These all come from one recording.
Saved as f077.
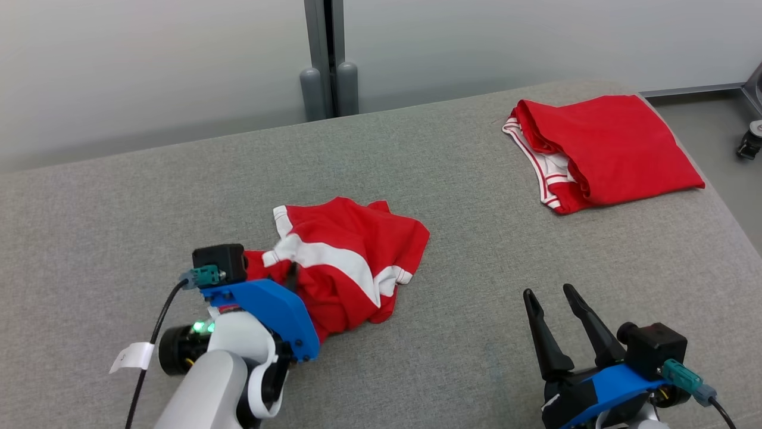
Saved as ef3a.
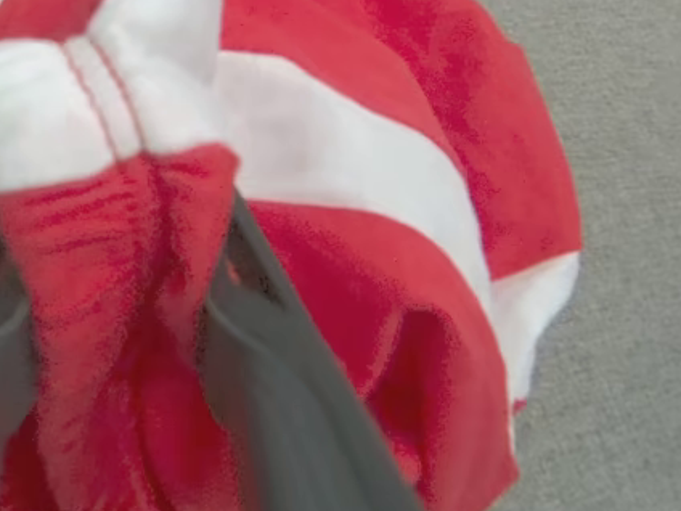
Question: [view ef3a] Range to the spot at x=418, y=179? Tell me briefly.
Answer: Close to 13.8 cm.

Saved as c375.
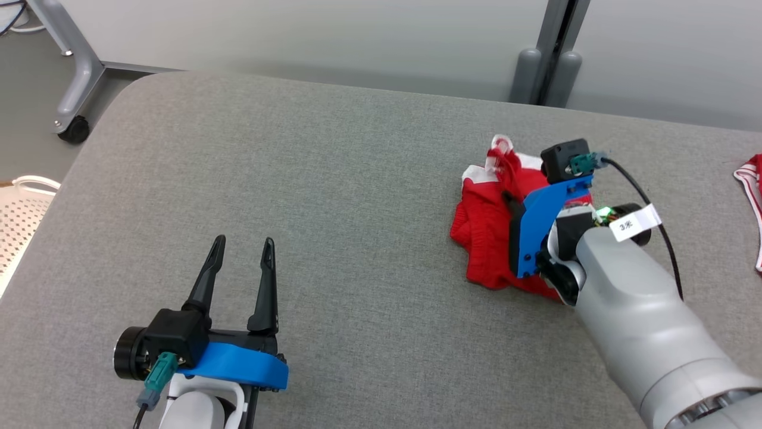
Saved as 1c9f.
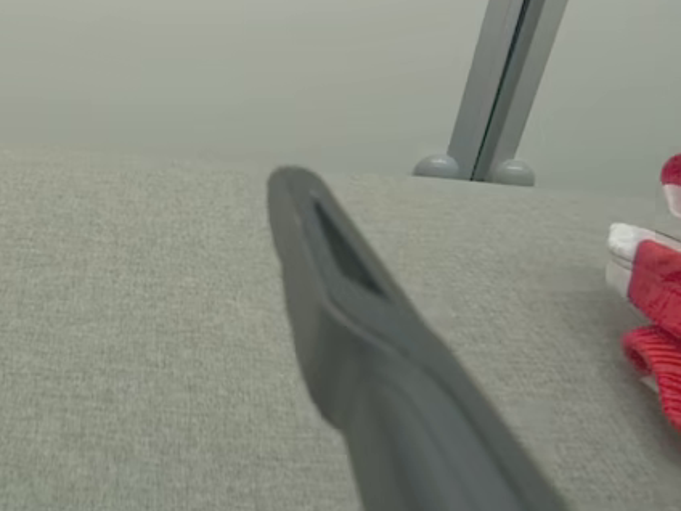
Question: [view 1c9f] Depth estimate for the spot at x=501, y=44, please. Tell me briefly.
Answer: Roughly 72.9 cm.

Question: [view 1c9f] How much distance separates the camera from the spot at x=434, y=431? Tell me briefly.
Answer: About 7.5 cm.

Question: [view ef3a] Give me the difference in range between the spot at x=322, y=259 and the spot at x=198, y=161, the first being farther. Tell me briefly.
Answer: Approximately 3.2 cm.

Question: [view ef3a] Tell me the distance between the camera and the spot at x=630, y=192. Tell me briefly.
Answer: Maybe 27.6 cm.

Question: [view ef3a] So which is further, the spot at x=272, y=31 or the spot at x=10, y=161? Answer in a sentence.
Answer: The spot at x=272, y=31, it's more distant.

